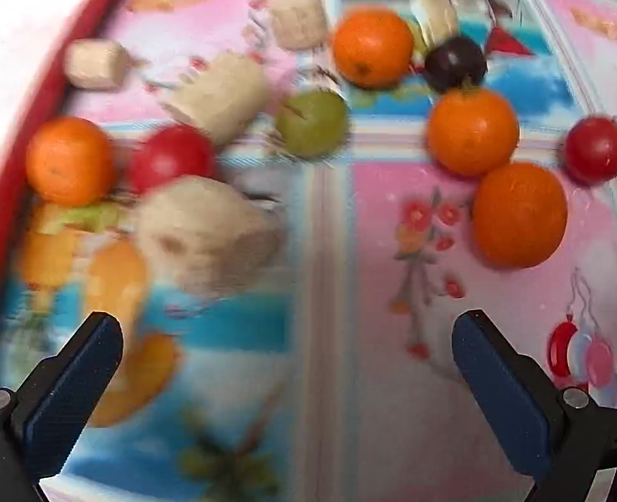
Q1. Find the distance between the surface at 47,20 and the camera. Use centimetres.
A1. 17.6

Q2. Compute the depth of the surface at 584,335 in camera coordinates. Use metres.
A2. 0.121

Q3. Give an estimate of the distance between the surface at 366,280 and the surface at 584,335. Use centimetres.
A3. 9.1

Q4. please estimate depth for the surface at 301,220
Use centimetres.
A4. 13.8

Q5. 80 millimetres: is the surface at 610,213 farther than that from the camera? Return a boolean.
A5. True

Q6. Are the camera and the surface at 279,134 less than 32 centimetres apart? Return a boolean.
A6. True

